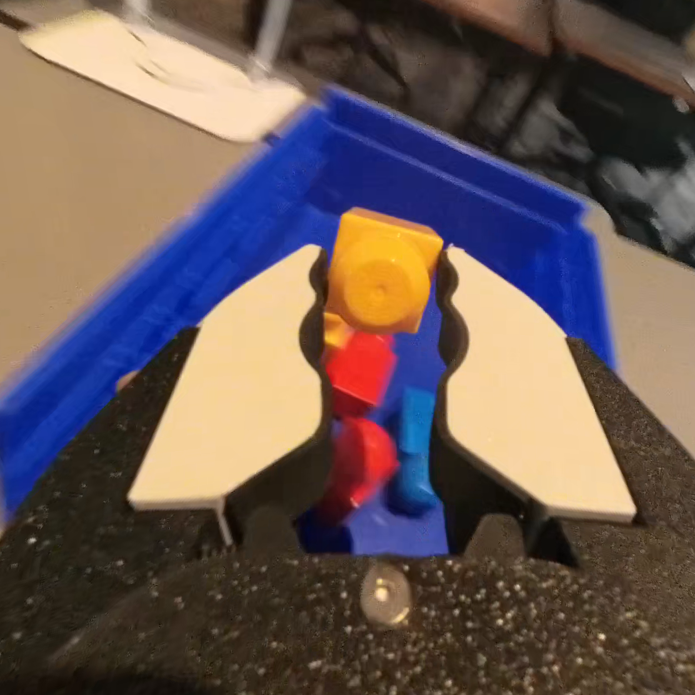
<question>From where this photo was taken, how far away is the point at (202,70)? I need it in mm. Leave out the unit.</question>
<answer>435</answer>
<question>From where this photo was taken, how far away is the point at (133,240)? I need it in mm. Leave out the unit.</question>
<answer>311</answer>
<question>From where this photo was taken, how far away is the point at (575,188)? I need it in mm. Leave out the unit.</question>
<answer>2019</answer>
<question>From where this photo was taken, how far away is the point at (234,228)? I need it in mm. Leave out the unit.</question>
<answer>231</answer>
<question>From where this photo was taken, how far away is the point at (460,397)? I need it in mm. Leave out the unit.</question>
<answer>78</answer>
